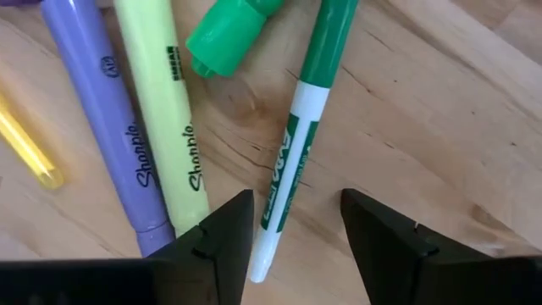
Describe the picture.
Black gripper fingers are positioned around a green and white marker on a wooden surface, with purple, pale yellow-green and yellow items nearby.
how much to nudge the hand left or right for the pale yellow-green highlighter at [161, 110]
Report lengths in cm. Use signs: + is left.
4.7
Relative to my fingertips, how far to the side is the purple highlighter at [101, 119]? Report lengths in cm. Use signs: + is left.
7.0
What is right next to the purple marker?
The pale yellow-green marker is next to the purple one.
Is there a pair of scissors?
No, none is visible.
